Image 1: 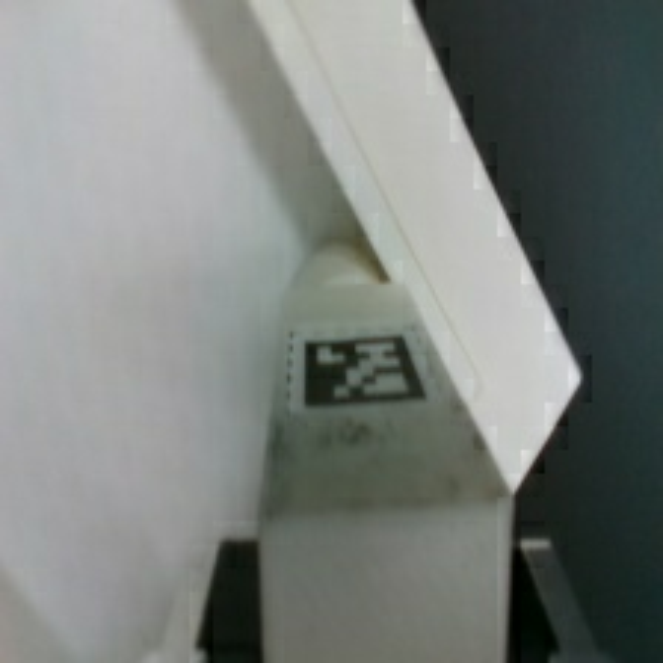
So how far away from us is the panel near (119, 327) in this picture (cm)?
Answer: ~13.9 centimetres.
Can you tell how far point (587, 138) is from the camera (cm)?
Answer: ~14.9 centimetres.
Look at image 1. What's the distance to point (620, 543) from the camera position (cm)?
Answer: ~17.3 centimetres.
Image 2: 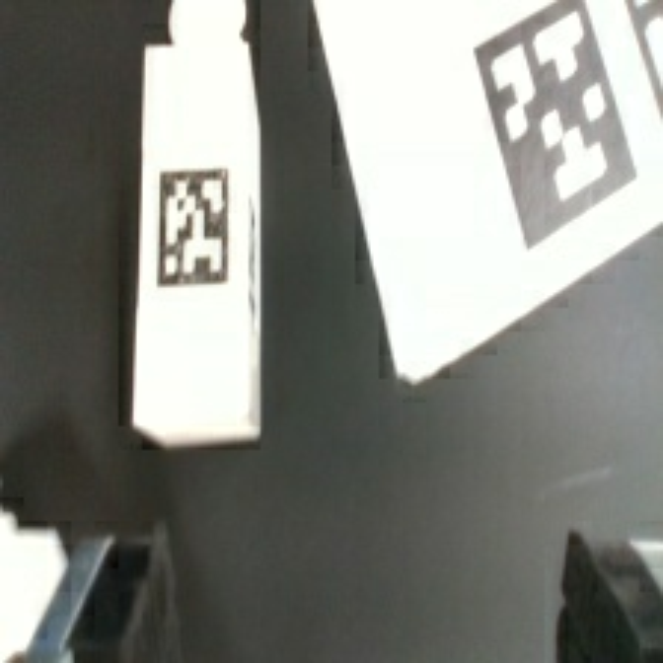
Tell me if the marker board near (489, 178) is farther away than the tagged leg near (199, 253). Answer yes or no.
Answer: Yes.
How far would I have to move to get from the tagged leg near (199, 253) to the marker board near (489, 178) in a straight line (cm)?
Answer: ~10.4 centimetres.
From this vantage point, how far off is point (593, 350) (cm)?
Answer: ~16.3 centimetres.
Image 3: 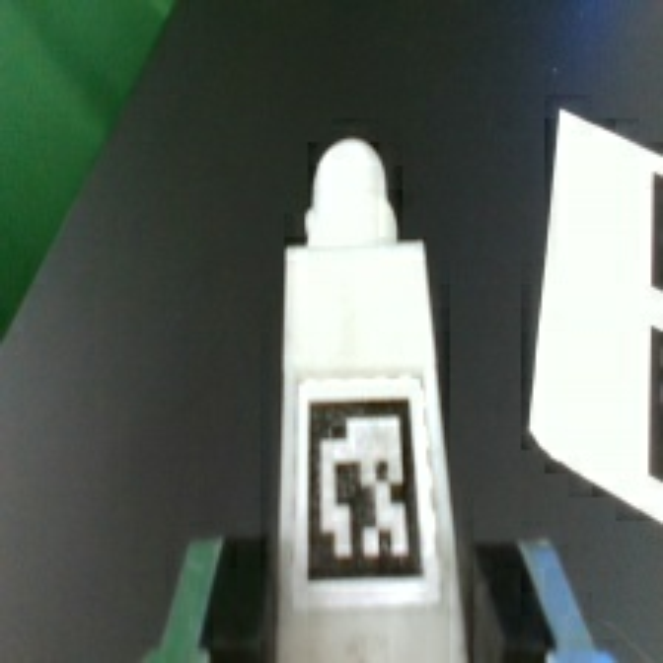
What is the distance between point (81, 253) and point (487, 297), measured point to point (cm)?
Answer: ~21.1 centimetres.
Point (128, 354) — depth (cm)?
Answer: ~22.7 centimetres.
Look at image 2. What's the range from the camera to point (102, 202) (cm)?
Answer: ~16.4 centimetres.
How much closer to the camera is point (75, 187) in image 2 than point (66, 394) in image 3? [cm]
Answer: 5.6 centimetres.
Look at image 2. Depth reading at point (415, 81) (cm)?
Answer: ~17.4 centimetres.
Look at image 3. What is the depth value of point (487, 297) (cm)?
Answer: ~23.8 centimetres.
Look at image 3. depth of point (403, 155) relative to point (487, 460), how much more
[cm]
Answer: ~5.7 centimetres.
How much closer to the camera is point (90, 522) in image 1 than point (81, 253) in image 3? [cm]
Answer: 9.9 centimetres.
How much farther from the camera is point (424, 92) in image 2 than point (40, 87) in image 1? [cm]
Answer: 4.7 centimetres.
